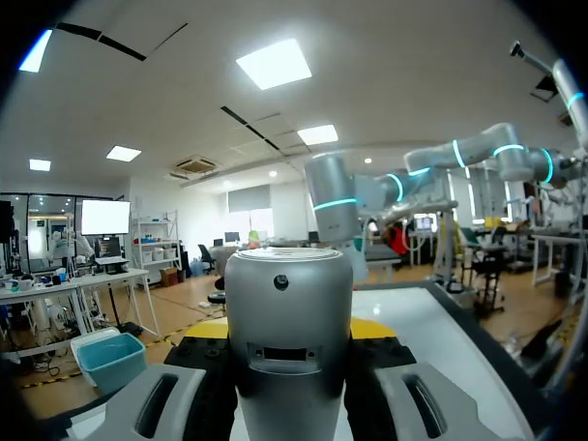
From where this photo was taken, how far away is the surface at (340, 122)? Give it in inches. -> ~114.1 inches
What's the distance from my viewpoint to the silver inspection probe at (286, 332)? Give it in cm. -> ~6.3 centimeters
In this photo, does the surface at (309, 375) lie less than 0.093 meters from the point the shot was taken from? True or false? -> true
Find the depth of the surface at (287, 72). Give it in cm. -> ~167.5 centimeters
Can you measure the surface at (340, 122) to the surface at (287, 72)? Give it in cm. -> ~145.8 centimeters
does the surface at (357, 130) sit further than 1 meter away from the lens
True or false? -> true
